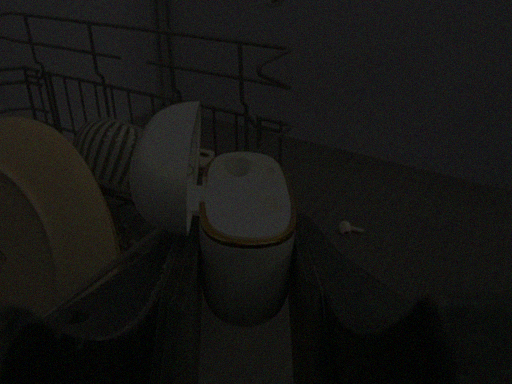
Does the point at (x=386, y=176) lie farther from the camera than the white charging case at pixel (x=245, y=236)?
yes
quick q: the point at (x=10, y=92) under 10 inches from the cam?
no
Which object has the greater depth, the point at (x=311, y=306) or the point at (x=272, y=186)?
point at (x=272, y=186)
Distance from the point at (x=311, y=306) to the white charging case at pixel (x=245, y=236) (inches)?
1.1
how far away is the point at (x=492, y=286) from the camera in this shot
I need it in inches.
21.2
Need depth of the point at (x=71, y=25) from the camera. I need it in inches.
30.3
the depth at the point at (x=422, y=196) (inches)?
27.5
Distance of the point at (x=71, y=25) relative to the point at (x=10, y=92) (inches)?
5.8
